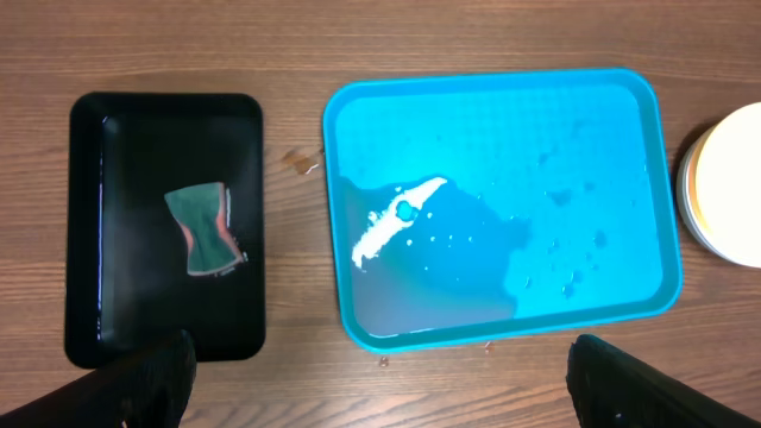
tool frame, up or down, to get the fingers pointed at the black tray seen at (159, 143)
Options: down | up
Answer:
down
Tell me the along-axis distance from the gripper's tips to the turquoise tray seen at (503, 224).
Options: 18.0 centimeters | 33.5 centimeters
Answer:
33.5 centimeters
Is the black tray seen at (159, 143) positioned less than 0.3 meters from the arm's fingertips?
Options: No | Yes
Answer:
No
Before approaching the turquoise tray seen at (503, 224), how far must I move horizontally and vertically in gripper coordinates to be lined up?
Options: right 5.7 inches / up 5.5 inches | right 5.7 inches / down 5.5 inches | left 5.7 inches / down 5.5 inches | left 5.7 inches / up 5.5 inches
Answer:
right 5.7 inches / down 5.5 inches
